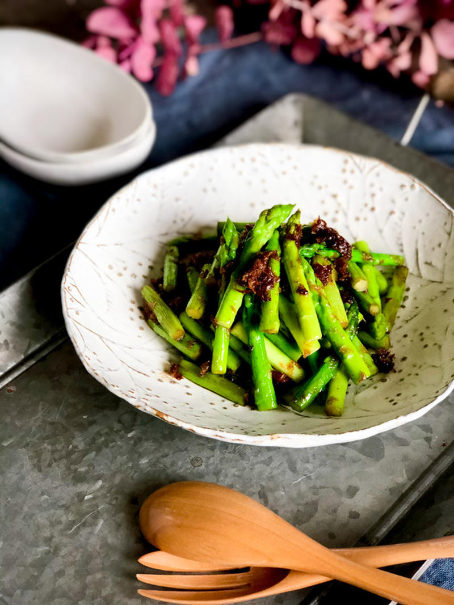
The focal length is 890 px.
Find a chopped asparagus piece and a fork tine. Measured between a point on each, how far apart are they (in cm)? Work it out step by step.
Chopped asparagus piece: pixel (259, 360), depth ≈ 45.9 cm
Fork tine: pixel (197, 580), depth ≈ 41.8 cm
Gap in the image plane ≈ 10.5 cm
Depth gap = 45.9 - 41.8 = 4.1 cm
Straight-line distance = sqrt(gap in the image plane^2 + depth gap^2) = sqrt(10.5^2 + 4.1^2) = 11.3 cm
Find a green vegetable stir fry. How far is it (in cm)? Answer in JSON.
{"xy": [278, 312], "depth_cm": 47.1}
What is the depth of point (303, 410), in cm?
46.2
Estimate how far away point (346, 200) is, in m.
0.555
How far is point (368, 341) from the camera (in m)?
0.494
